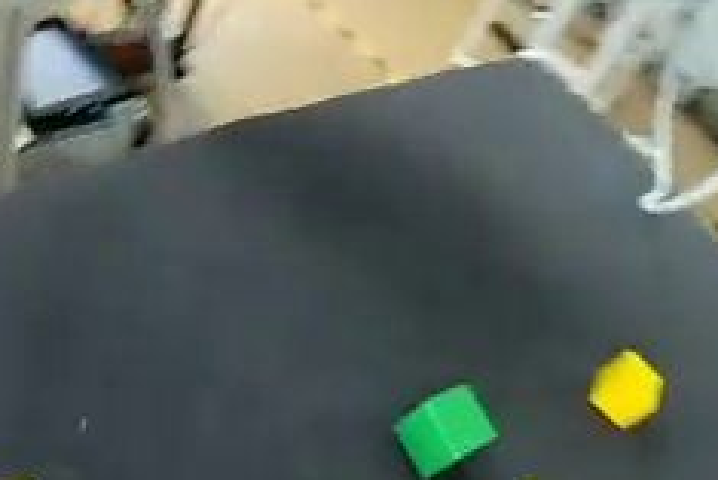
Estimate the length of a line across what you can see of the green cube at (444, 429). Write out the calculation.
Physical size ≈ 4.1 cm
Endpoints: (408, 450), (485, 406)
Size in pixels = sqrt((485 - 408)^2 + (450 - 406)^2) = 89 px
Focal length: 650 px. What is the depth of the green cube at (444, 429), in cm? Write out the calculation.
Depth = focal length * physical size / size in pixels = 650 * 4.1 / 89 = 29.9 cm
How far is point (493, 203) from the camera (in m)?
0.455
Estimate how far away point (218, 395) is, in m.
0.281
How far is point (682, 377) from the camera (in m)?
0.423
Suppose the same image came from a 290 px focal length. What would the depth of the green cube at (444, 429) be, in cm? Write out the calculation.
Depth = focal length * physical size / size in pixels = 290 * 4.1 / 89 = 13.4 cm
